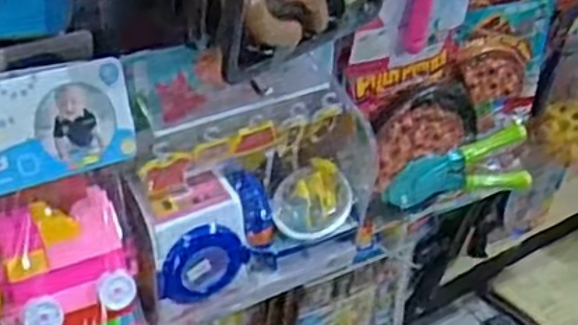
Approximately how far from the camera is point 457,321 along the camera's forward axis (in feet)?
6.763

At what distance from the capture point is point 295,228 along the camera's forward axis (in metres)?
0.809

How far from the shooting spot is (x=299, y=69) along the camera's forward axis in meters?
0.762

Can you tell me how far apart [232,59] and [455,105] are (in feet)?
1.604

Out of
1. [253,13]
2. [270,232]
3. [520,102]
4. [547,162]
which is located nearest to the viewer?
[253,13]

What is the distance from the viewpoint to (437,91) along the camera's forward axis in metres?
0.987

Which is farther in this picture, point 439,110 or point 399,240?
point 399,240

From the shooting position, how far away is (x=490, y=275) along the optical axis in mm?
2183

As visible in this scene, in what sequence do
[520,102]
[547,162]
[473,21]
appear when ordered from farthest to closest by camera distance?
[547,162], [520,102], [473,21]

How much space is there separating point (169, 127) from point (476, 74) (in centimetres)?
45.6

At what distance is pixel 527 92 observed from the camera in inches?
42.51

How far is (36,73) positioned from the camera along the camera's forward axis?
63.7 cm

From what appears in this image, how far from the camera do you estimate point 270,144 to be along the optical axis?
76.1 cm

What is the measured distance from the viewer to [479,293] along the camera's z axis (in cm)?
214.0

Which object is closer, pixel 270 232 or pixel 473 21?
pixel 270 232

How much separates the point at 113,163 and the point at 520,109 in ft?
1.947

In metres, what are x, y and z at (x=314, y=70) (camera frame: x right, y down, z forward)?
(0.023, -0.082, 0.764)

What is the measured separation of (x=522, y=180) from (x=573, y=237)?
4.384 ft

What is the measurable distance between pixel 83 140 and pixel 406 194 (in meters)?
0.477

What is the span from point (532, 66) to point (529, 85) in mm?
28

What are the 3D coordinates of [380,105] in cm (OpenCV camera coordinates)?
(10.1, -6.3, 94.4)

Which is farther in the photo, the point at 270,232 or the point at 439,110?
the point at 439,110

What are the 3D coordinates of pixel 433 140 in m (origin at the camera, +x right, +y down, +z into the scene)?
(0.170, -0.026, 1.005)
